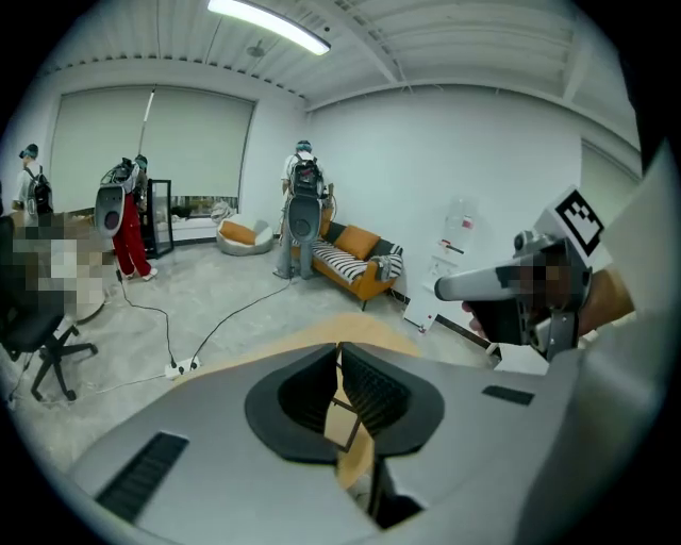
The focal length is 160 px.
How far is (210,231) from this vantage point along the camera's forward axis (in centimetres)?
225.5

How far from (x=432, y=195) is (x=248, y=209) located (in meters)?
2.883

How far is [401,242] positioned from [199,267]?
2.492 meters

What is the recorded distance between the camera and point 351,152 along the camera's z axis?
2.061 meters

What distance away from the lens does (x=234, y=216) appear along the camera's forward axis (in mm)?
2347

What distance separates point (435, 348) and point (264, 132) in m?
3.889

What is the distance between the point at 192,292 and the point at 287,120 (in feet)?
10.403

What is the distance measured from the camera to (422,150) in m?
1.466

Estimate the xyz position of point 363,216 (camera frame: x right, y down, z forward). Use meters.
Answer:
(0.328, -0.702, 2.144)

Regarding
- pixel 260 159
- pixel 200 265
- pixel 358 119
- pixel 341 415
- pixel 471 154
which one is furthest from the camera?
pixel 260 159

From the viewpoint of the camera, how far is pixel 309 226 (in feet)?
5.226

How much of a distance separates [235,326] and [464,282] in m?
1.372

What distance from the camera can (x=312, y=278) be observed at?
6.654 ft

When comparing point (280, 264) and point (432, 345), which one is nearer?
point (432, 345)

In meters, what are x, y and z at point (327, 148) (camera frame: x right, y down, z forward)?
(-0.205, -1.995, 2.333)

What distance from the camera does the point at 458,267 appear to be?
4.036 ft

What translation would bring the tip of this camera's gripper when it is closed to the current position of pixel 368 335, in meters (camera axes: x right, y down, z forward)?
(0.125, 0.259, 0.584)

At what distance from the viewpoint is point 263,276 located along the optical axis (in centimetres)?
181.1

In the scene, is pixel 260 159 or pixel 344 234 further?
pixel 260 159

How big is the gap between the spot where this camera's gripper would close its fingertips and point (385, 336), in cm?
69.0

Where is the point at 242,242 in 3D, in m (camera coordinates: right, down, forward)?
(-1.392, -0.363, 2.085)

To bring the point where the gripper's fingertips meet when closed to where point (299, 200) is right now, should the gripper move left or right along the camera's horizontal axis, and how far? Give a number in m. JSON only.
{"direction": "left", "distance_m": 0.402}

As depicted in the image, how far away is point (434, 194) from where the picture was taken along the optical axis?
1.506 metres

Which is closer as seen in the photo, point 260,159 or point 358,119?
point 358,119

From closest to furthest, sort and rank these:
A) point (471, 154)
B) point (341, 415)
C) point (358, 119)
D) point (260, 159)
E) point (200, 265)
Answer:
point (341, 415), point (471, 154), point (200, 265), point (358, 119), point (260, 159)

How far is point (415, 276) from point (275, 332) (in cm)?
160.1

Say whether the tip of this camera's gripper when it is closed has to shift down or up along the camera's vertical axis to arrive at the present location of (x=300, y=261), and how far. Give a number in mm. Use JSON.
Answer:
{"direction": "up", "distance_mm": 128}
